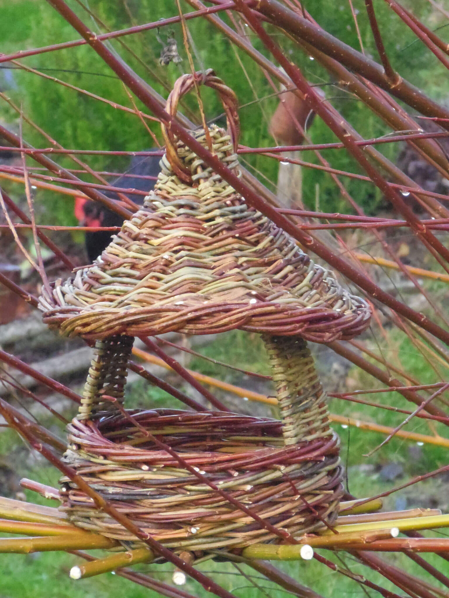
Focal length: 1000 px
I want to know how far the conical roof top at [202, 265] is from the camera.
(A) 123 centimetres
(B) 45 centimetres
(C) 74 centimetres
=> (C)
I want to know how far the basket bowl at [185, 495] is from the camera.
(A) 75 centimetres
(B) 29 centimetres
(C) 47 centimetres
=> (A)
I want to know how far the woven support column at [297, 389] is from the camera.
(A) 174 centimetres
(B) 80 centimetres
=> (B)
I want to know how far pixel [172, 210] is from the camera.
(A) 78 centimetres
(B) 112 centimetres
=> (A)
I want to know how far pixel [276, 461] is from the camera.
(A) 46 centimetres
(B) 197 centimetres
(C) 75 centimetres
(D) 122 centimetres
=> (C)
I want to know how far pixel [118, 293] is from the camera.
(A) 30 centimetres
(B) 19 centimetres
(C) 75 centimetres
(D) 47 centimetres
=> (C)
